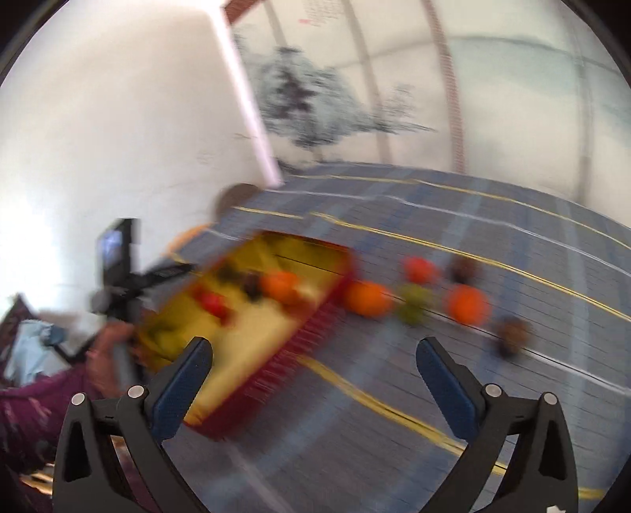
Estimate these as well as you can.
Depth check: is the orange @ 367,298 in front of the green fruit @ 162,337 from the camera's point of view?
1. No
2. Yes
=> 2.
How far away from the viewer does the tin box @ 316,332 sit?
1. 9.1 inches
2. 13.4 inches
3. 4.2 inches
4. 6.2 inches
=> 1.
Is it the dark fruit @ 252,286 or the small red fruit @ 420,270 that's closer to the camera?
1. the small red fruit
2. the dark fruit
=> 1.
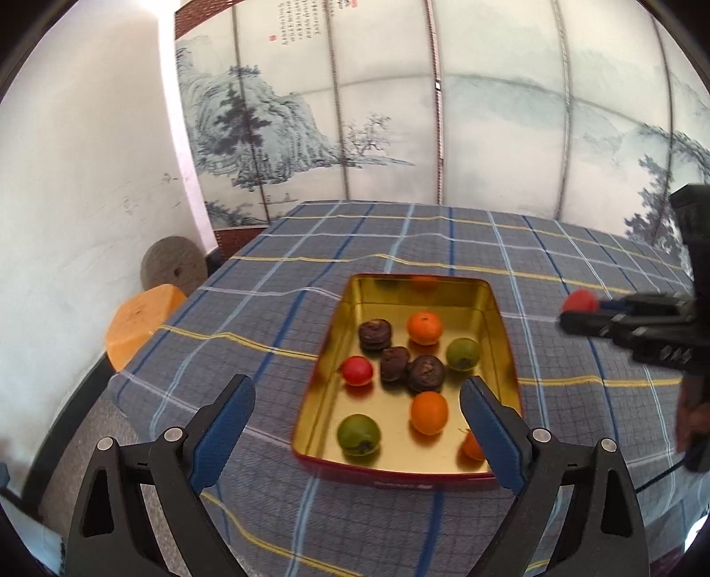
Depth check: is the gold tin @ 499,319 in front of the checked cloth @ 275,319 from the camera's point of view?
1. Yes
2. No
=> 1.
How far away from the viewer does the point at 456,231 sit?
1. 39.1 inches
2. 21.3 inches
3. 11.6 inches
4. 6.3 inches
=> 2.
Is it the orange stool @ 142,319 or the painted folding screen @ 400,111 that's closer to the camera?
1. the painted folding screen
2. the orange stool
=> 2.
